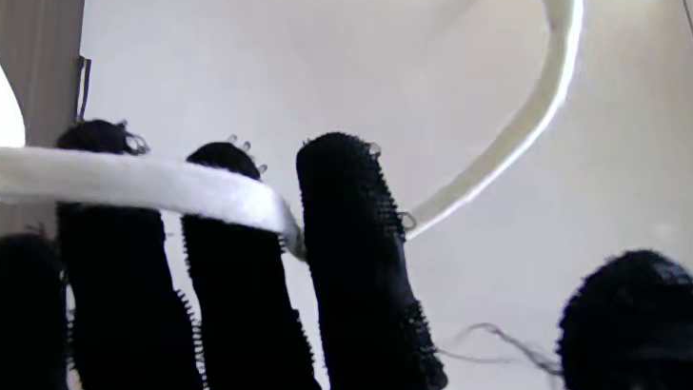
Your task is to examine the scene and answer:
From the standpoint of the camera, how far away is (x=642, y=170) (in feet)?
1.58

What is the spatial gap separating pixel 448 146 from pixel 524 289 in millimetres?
130

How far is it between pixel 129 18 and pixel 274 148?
0.18 meters

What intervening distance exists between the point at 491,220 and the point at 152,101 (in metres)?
0.30

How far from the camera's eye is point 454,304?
0.43 meters

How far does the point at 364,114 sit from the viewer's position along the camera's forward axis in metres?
0.46

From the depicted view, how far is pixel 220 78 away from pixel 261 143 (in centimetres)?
6.9

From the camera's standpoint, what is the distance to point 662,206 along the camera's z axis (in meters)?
0.48

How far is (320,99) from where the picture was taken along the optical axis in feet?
1.51

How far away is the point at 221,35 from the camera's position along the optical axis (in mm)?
460

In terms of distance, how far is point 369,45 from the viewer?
482 millimetres

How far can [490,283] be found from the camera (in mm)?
436

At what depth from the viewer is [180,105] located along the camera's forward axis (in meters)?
0.43

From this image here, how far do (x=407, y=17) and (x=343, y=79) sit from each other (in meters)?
0.09

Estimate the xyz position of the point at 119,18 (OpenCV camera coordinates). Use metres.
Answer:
(-0.204, -0.159, 0.453)

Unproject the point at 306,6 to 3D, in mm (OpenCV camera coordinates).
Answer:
(-39, -168, 484)

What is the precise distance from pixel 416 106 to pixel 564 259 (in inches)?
6.77

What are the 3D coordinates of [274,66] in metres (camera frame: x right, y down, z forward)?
(-0.064, -0.111, 0.460)
